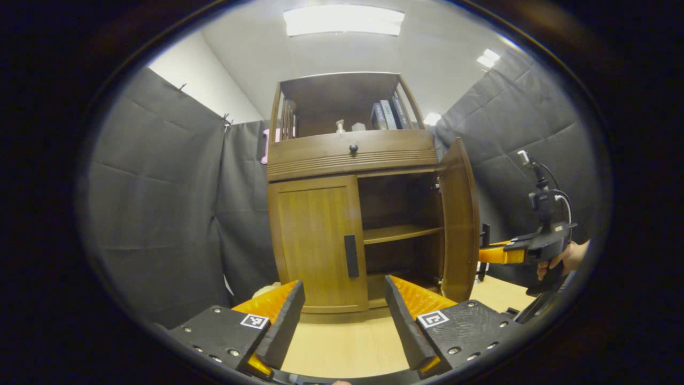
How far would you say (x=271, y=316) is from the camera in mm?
75

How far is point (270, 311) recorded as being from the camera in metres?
0.080

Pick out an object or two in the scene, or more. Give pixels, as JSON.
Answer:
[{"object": "pale wooden tabletop", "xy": [342, 348]}]

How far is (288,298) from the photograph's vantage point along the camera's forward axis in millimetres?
103

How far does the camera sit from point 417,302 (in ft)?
0.288

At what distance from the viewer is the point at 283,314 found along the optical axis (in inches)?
3.13
